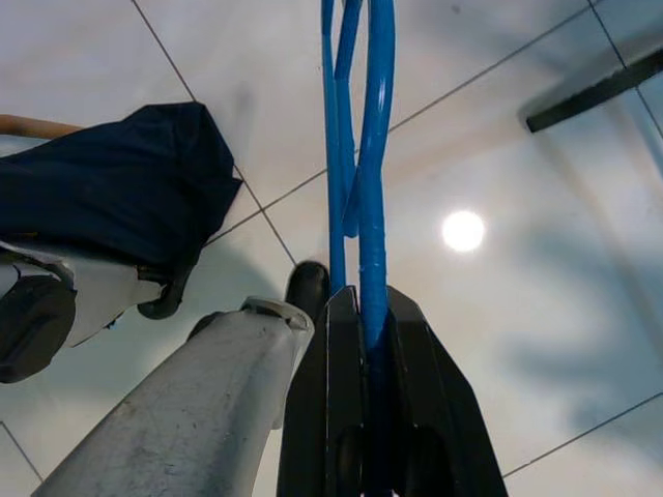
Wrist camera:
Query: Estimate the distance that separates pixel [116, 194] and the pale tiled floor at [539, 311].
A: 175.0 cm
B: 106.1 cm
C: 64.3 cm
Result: C
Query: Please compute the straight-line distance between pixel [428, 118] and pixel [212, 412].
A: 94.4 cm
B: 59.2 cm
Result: B
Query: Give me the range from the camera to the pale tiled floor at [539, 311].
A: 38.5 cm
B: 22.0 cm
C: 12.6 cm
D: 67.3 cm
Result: D
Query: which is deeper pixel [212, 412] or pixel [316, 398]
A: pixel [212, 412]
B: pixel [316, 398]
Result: A
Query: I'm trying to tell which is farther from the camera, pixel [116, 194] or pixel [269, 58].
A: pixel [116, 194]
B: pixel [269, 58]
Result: B
